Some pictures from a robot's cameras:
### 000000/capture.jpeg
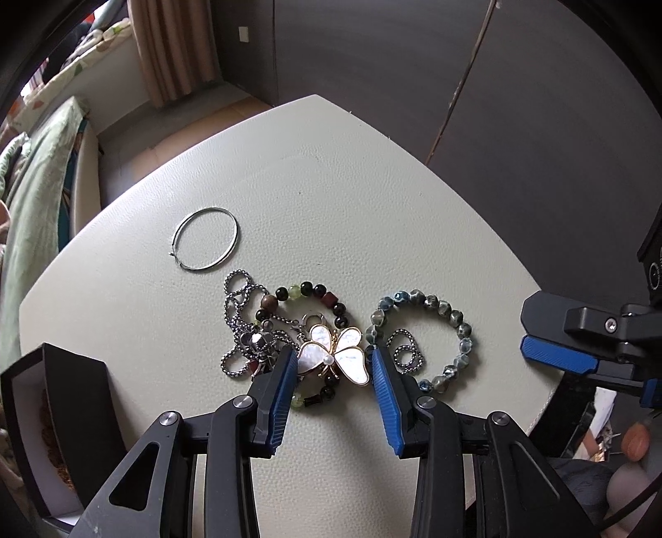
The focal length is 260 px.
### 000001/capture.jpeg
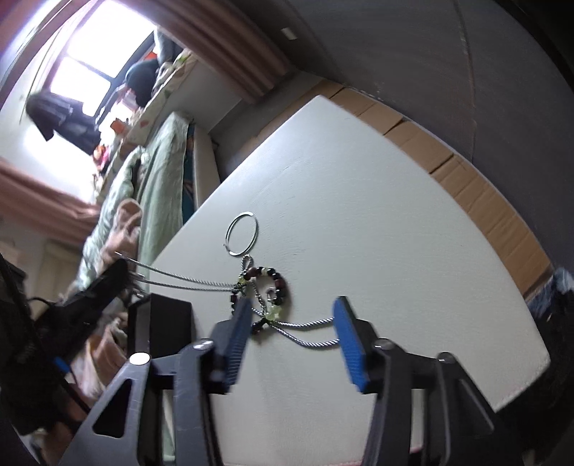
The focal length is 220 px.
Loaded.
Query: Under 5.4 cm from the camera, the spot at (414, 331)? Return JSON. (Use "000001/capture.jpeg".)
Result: {"estimate": false}
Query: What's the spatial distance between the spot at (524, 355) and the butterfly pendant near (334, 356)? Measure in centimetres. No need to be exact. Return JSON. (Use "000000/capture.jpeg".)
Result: {"estimate_cm": 13}
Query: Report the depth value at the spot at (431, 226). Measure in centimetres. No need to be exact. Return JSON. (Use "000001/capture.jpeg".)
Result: {"estimate_cm": 12}
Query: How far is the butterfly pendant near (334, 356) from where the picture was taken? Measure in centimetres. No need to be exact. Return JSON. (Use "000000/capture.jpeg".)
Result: {"estimate_cm": 12}
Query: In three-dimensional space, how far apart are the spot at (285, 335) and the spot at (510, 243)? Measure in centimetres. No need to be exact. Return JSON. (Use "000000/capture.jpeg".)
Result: {"estimate_cm": 57}
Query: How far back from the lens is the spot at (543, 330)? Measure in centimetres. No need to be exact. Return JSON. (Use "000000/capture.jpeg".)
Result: {"estimate_cm": 7}
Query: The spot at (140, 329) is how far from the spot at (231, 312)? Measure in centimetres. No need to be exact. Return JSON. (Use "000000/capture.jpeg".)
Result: {"estimate_cm": 7}
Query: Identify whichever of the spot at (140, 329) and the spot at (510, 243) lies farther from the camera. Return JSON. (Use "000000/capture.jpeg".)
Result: {"estimate": "spot at (510, 243)"}
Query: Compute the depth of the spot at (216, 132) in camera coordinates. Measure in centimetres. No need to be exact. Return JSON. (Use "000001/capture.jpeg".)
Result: {"estimate_cm": 147}
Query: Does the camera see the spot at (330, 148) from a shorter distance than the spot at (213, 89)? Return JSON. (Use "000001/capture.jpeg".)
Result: {"estimate": true}
